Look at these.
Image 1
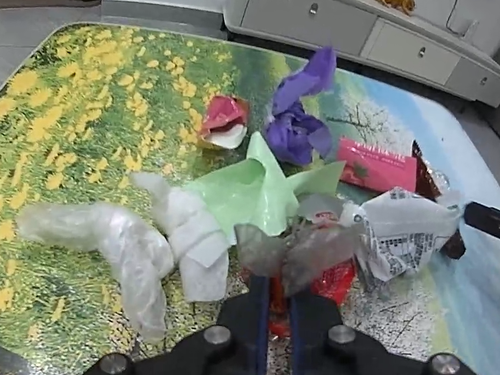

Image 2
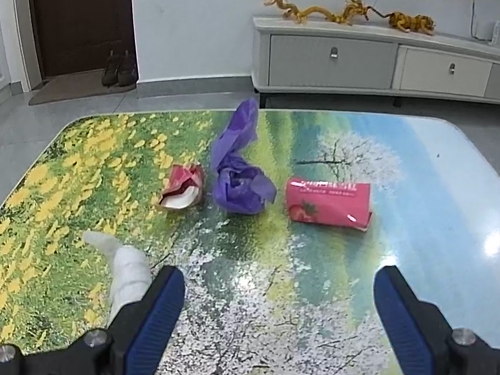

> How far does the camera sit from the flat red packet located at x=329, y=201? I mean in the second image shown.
Roughly 27 centimeters.
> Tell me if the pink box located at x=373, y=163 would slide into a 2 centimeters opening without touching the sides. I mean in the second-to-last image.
no
